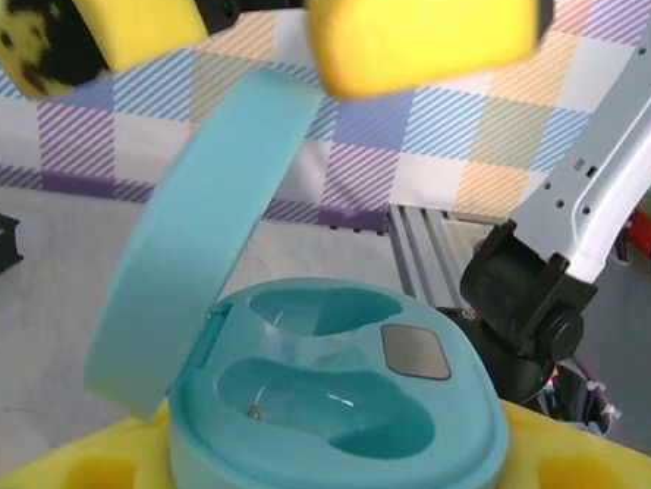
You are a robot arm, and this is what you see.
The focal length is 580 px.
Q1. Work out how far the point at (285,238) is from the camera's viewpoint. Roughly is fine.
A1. approx. 26 inches

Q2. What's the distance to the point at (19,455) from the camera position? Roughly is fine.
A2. approx. 15 inches

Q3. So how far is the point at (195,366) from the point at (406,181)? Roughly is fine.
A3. approx. 27 inches

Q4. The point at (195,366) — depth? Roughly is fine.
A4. approx. 3 inches

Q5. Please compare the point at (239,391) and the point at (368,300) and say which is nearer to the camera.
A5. the point at (239,391)

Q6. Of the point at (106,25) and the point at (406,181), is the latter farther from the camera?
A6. yep

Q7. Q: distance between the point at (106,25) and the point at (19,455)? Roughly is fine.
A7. approx. 14 inches

